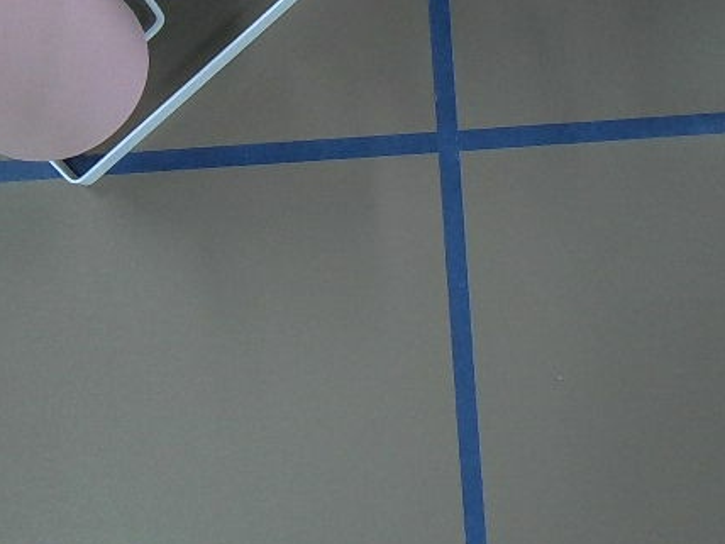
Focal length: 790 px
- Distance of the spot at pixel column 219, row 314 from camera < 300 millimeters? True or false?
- False
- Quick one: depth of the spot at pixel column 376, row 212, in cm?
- ~37.2 centimeters
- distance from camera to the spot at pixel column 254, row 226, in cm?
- ~37.5 centimeters
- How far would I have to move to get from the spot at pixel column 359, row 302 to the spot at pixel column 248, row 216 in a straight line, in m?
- ~0.067 meters
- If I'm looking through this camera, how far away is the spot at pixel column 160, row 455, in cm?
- ~38.0 centimeters
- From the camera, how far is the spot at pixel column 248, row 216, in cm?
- ~37.4 centimeters
